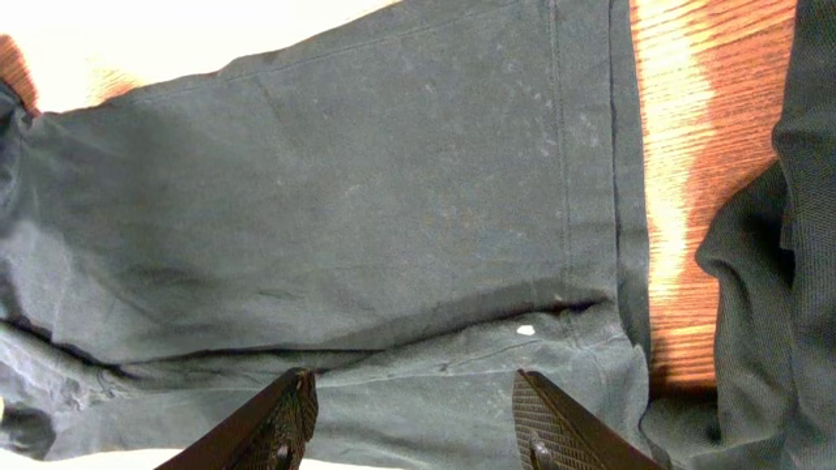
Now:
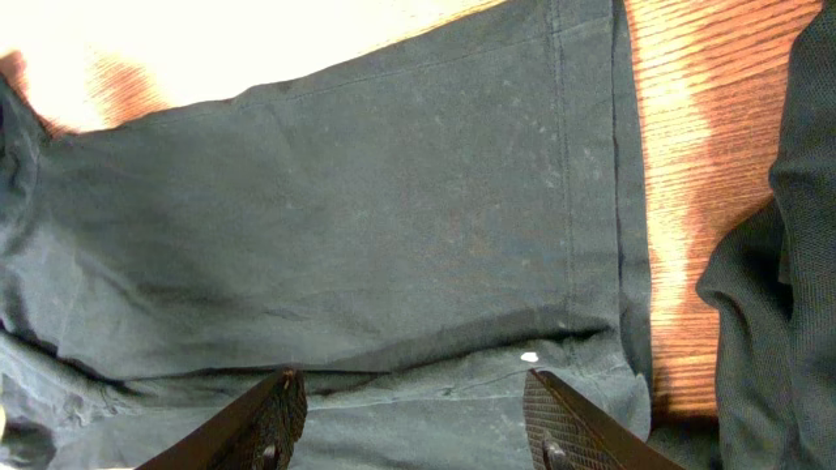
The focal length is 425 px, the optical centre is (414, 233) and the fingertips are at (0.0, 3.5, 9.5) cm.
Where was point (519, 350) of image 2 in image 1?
[515, 324]
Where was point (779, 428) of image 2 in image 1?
[778, 396]
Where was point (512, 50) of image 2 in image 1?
[505, 12]
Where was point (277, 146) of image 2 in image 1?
[265, 120]
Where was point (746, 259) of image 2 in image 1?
[747, 225]
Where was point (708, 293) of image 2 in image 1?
[708, 261]
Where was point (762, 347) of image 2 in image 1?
[762, 315]
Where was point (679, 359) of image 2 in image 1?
[678, 330]
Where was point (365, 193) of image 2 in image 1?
[356, 167]
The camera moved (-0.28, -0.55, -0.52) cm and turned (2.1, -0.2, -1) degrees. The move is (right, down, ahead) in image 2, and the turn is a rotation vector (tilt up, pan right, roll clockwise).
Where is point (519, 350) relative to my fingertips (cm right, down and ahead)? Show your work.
In image 1: (515, 324)
Lens distortion: small
Corrected for the turn = (515, 324) rotated by (-2.1, 0.2, 1) degrees = (516, 342)
Disparity in y = 342 - 350 = -8 px, too small to triangulate
Depth by eye ~ 22.6 cm
Right of the camera = (x - centre x) * depth / focal length = (519 - 414) * 22.6 / 425 = 5.6 cm
Down from the camera = (y - centre y) * depth / focal length = (350 - 233) * 22.6 / 425 = 6.2 cm
From the fingertips = (right, down, depth) - fingertips = (5.6, 6.2, 22.6) - (0.0, 3.5, 9.5) = (5.6, 2.7, 13.1) cm
Would the fingertips close on that exact spot? no
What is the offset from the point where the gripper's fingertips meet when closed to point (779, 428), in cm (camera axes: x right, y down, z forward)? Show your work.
In image 1: (778, 396)
Lens distortion: small
Corrected for the turn = (778, 396) rotated by (-2.1, 0.2, 1) degrees = (783, 421)
Disparity in y = 421 - 428 = -7 px, too small to triangulate
Depth by eye ~ 17.0 cm
Right of the camera ~ 14.8 cm
Down from the camera ~ 7.9 cm
From the fingertips = (right, down, depth) - fingertips = (14.8, 7.9, 17.0) - (0.0, 3.5, 9.5) = (14.8, 4.4, 7.5) cm
Would the fingertips close on that exact spot? no
